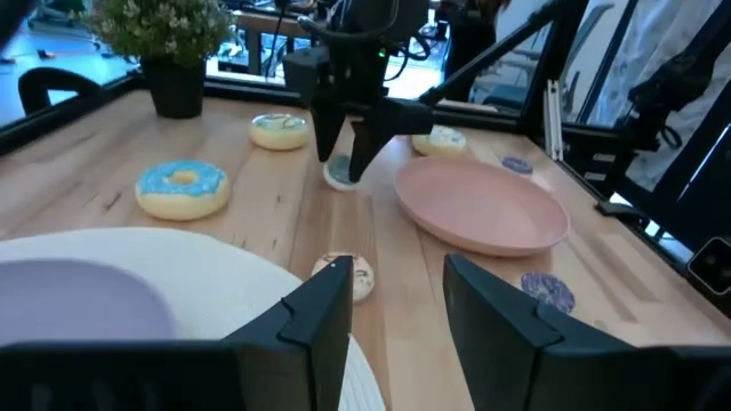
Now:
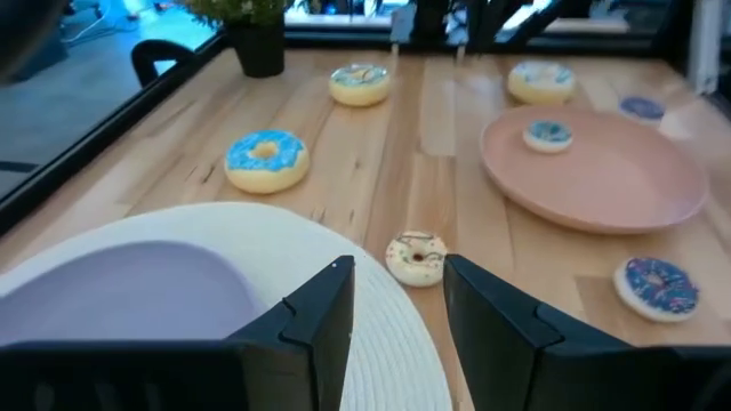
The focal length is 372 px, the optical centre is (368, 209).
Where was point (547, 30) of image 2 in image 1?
[439, 104]
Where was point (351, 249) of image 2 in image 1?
[275, 271]
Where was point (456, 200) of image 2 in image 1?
[375, 230]
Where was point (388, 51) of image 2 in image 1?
[304, 108]
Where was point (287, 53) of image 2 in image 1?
[205, 99]
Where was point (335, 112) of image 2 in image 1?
[255, 153]
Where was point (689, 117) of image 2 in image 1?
[550, 175]
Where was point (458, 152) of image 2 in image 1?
[374, 192]
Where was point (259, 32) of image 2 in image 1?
[180, 74]
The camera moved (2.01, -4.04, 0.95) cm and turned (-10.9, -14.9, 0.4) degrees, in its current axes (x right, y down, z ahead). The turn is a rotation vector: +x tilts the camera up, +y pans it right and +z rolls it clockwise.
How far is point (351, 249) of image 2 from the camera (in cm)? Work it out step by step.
Same point in image 1: (275, 271)
Lens distortion: small
Corrected for the turn = (275, 271) rotated by (10.9, 14.9, -0.4) degrees = (375, 199)
Disparity in y = 199 - 249 = -50 px
Pixels from centre = 199 - 209 = -10 px
Depth = (focal length * move down - pixels from centre * move ahead) / disparity = (372 * (-4.04) - (-10) * 0.95) / (-50) = (-1502.88 - (-9.5)) / (-50) = -1493.38 / (-50) = 29.9 cm
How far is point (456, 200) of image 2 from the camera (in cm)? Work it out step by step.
Same point in image 1: (375, 230)
Lens distortion: small
Corrected for the turn = (375, 230) rotated by (10.9, 14.9, -0.4) degrees = (475, 158)
Disparity in y = 158 - 200 = -42 px
Pixels from centre = 158 - 209 = -51 px
Depth = (focal length * move down - pixels from centre * move ahead) / disparity = (372 * (-4.04) - (-51) * 0.95) / (-42) = (-1502.88 - (-48.45)) / (-42) = -1454.43 / (-42) = 34.6 cm
